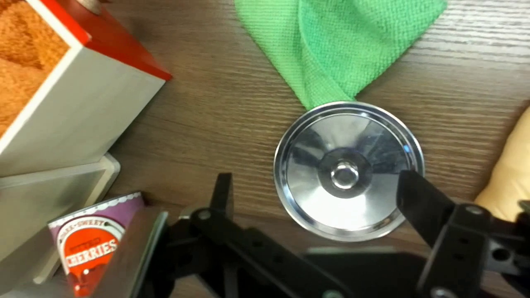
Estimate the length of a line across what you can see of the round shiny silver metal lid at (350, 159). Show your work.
True size ≈ 9.5 cm
Edge pixels: (318, 234), (374, 106)
Size in pixels = sqrt((374 - 318)^2 + (234 - 106)^2) = 140 px
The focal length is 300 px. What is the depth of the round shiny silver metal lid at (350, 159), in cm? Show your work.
Depth = focal length * true size / size in pixels = 300 * 9.5 / 140 = 20.4 cm
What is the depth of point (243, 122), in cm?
23.4
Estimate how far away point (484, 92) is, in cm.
18.7
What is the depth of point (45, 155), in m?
0.215
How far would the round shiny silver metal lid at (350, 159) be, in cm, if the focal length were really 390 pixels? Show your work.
Depth = focal length * true size / size in pixels = 390 * 9.5 / 140 = 26.5 cm
